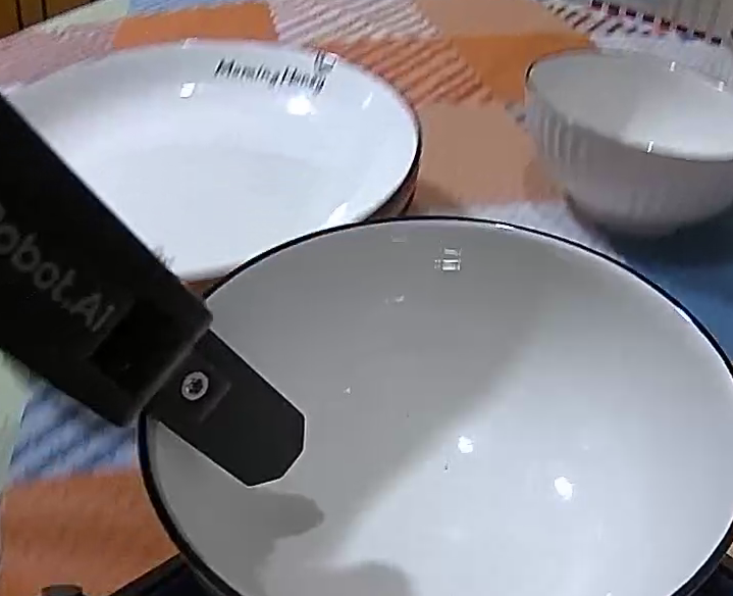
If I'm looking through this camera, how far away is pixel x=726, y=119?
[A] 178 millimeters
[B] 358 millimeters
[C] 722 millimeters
[B]
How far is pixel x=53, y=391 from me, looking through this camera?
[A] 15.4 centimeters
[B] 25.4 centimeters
[B]
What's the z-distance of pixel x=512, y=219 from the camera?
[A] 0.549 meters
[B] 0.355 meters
[B]
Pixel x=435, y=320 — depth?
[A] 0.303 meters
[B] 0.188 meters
[B]
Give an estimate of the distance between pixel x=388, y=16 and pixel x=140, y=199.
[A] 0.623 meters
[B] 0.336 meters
[B]
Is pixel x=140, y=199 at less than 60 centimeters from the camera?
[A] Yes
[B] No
[A]
